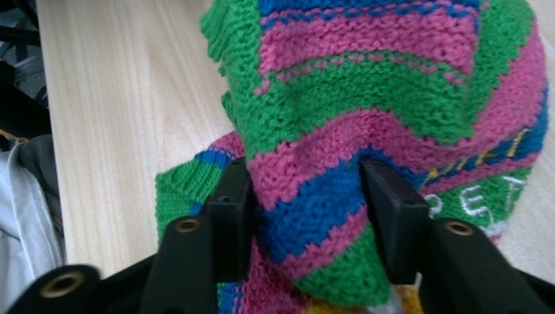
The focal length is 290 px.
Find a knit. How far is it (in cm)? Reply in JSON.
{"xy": [365, 131], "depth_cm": 8.9}
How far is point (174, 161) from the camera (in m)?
0.136
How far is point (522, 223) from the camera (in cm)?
9.9
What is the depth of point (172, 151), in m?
0.138
